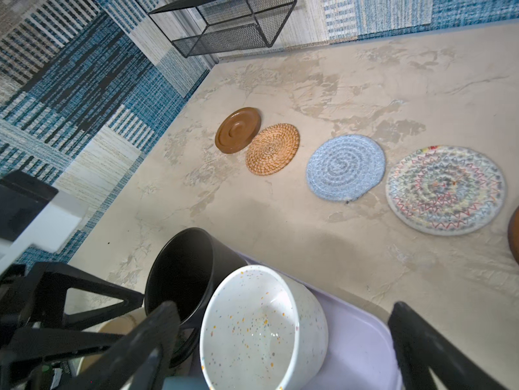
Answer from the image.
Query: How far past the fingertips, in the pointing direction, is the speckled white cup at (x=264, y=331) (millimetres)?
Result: Approx. 98 mm.
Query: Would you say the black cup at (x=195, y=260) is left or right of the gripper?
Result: My answer: left.
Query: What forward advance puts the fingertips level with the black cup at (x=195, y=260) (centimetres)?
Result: About 13.9 cm along the axis.
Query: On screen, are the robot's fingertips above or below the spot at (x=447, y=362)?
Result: In the photo, the robot's fingertips are above the spot at (x=447, y=362).
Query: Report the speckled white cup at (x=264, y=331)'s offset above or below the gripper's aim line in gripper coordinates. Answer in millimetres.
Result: The gripper should go 160 mm down.
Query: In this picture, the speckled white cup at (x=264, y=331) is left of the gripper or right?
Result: I'd say left.
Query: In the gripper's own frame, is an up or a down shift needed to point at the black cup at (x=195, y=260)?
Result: It's down.
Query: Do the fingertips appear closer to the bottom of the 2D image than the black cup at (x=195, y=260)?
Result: Yes.
